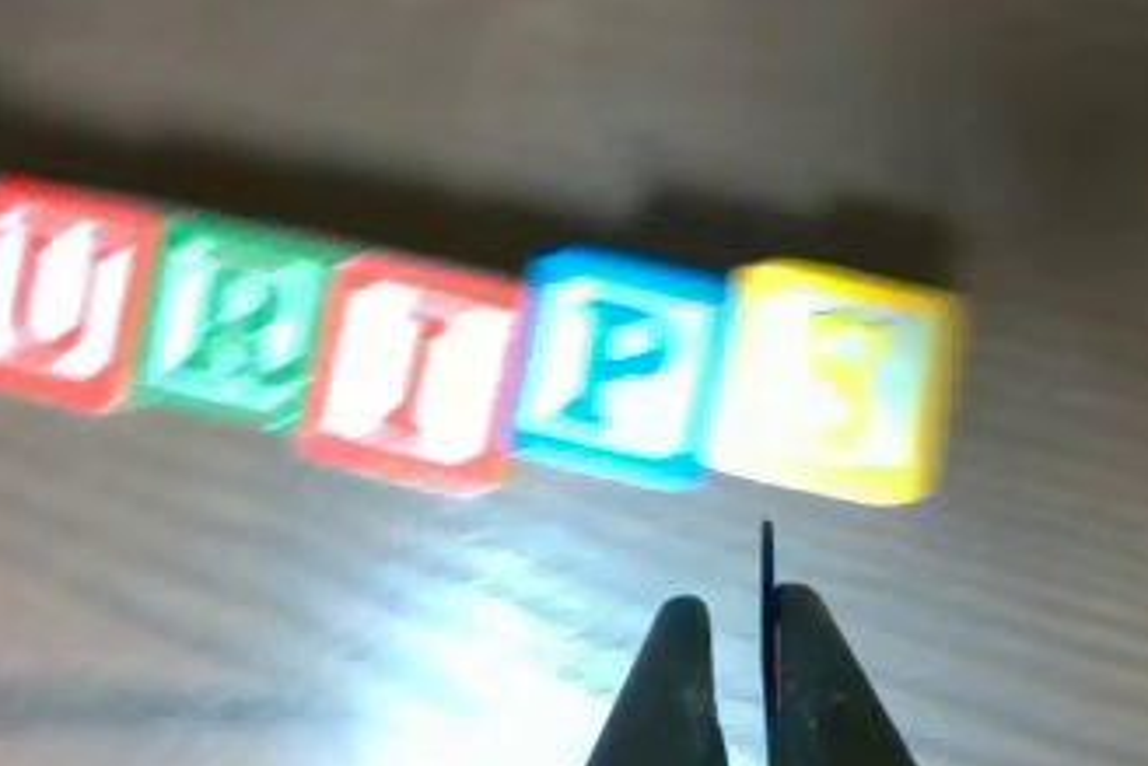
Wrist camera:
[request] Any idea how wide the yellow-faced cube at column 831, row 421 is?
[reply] about 31 millimeters
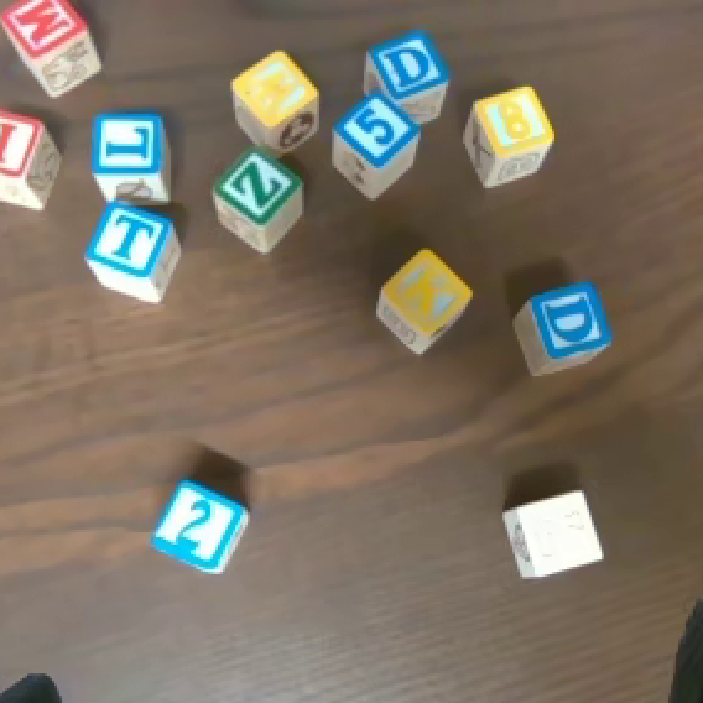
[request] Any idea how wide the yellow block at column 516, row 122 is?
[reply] about 30 millimeters
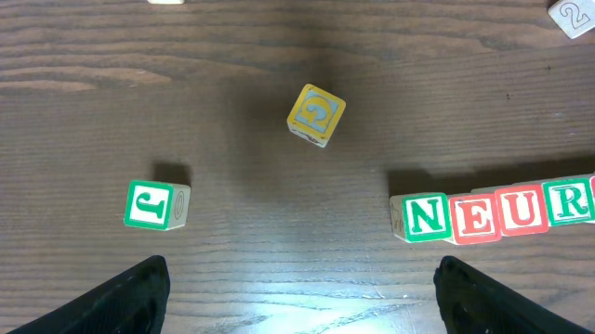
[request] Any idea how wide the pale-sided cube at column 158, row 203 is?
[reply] about 39 millimeters
